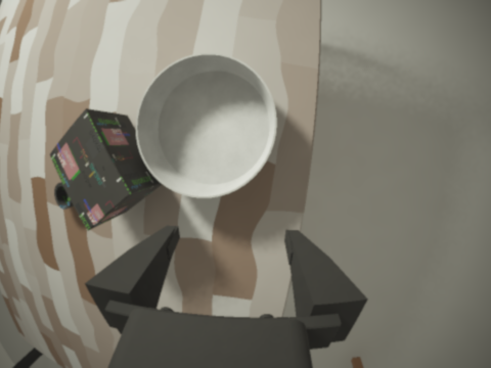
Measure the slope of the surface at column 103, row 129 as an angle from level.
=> 90 degrees
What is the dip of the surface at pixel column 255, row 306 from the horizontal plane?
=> 0 degrees
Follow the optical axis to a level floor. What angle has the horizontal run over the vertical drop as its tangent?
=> 11 degrees
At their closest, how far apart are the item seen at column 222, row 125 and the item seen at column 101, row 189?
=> 0.3 in
